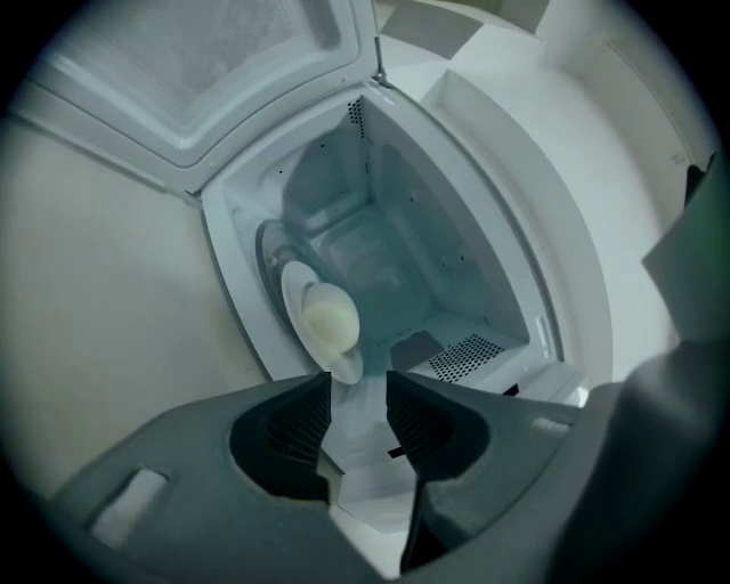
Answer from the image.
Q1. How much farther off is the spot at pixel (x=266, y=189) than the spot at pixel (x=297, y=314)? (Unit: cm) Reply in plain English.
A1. Close to 4.5cm.

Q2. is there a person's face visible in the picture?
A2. no, there's no face in view.

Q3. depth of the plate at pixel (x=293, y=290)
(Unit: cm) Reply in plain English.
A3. It's 16.2cm away.

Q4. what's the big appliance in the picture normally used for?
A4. it's normally used for heating up food and drinks.

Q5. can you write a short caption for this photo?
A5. a gripper reaches toward an open microwave with pale dishware inside.

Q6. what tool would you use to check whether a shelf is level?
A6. a spirit level

